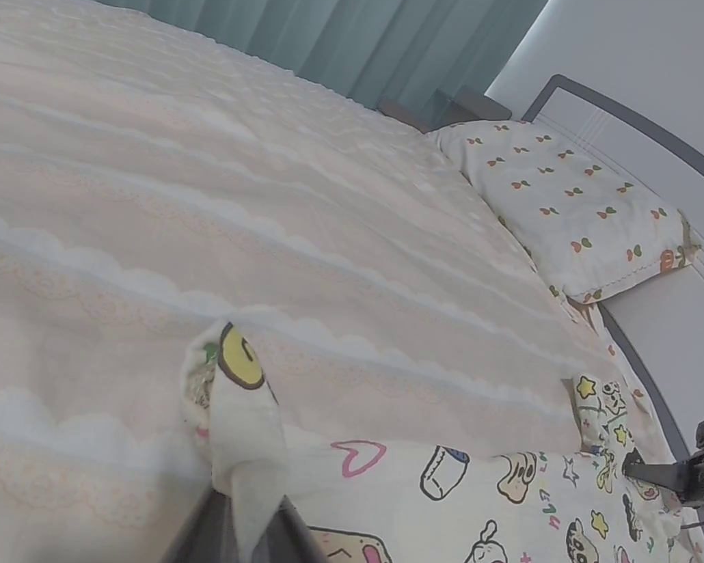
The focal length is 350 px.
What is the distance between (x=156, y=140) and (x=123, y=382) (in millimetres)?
209

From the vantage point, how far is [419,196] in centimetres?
51.6

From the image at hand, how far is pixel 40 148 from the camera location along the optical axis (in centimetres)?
15.6

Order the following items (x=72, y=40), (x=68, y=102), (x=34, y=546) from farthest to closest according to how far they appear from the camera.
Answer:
1. (x=72, y=40)
2. (x=68, y=102)
3. (x=34, y=546)

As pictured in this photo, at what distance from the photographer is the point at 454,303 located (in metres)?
0.325

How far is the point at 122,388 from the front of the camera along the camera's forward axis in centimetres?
10.3

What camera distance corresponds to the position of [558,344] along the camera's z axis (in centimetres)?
44.5

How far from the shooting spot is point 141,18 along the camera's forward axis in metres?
0.623

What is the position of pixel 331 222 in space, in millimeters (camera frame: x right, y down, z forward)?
(-16, -48, 291)

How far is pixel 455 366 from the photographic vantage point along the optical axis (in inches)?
9.77

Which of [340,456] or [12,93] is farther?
[12,93]

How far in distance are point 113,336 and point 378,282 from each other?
0.189 m

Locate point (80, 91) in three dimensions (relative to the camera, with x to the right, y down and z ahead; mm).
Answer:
(-226, -176, 228)

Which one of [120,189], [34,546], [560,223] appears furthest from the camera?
[560,223]

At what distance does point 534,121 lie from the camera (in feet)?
3.709

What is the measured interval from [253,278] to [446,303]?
0.612 ft

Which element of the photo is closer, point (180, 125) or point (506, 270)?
point (180, 125)

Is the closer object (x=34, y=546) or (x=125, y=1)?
(x=34, y=546)

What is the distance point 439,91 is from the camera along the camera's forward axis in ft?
4.625

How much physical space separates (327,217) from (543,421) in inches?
9.60

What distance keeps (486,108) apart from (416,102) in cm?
32.1

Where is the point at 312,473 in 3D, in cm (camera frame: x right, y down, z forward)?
(-1.1, 6.8, 11.6)

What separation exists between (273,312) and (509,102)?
144.6cm
